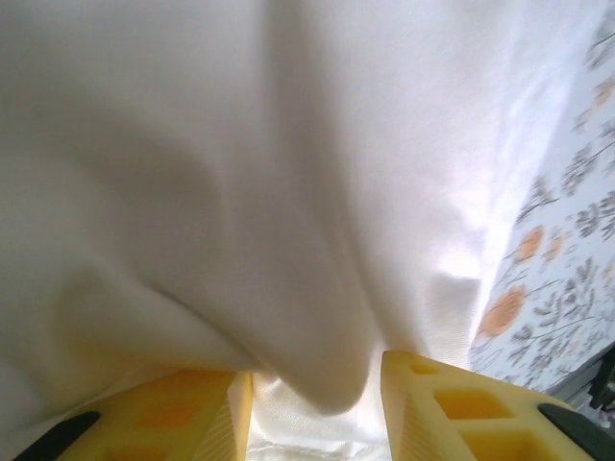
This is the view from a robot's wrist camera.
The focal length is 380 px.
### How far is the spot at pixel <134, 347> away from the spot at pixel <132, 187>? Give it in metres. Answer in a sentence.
My estimate is 0.037 m.

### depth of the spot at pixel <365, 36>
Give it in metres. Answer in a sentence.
It's roughly 0.090 m from the lens.

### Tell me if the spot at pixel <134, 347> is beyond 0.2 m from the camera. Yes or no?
No

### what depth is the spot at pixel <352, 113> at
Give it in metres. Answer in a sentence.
The depth is 0.097 m.

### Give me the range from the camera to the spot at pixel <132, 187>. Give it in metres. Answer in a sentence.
I'd estimate 0.077 m.

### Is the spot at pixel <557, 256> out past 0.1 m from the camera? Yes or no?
Yes

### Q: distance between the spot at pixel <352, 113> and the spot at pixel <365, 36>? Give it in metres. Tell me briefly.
Around 0.018 m.

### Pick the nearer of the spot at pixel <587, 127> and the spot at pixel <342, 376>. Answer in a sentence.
The spot at pixel <342, 376> is nearer the lens.

